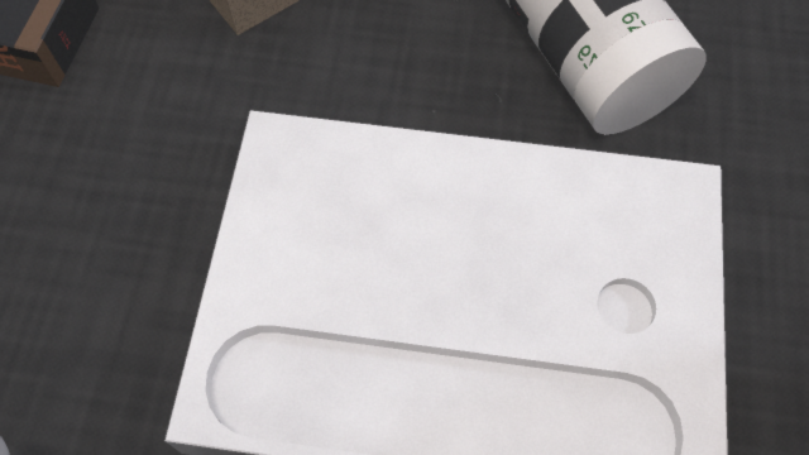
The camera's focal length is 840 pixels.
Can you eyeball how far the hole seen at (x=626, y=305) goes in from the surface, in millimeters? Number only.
6
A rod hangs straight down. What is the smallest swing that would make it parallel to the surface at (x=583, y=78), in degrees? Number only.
17
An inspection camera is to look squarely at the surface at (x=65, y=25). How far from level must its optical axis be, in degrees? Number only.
0
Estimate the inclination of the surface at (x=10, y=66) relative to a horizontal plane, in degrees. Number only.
90
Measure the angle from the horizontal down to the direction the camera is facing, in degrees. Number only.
65
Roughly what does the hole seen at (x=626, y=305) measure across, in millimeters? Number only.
21
